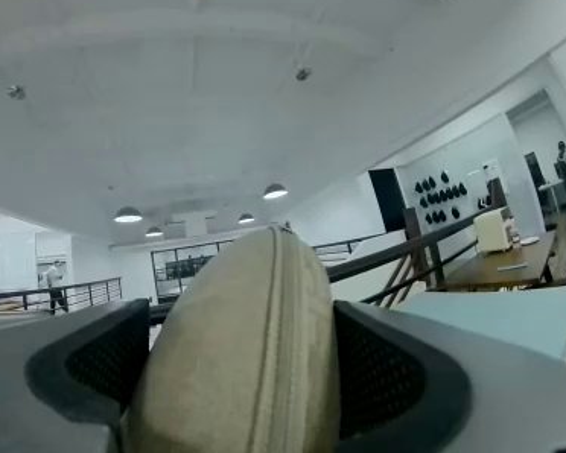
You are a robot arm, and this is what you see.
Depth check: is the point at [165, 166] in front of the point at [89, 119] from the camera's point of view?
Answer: no
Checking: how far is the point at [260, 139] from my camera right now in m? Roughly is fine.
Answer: roughly 4.7 m
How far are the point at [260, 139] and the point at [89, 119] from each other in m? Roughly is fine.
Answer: roughly 3.4 m
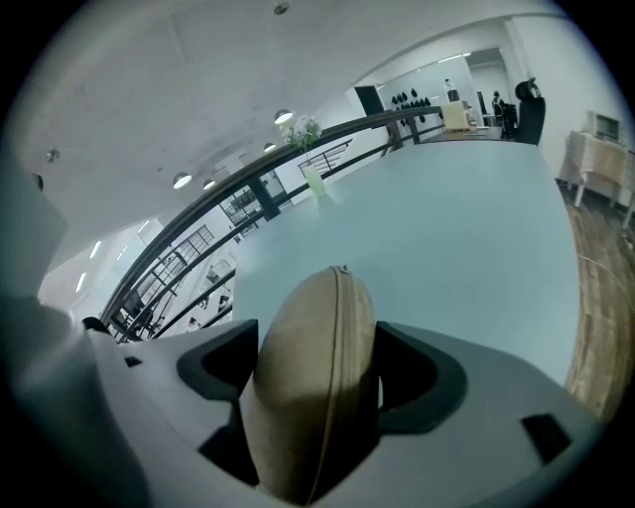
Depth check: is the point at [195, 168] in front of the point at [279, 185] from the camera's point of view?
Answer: yes
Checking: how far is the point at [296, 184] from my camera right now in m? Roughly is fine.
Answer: roughly 7.7 m
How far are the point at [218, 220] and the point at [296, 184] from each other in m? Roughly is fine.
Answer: roughly 4.5 m
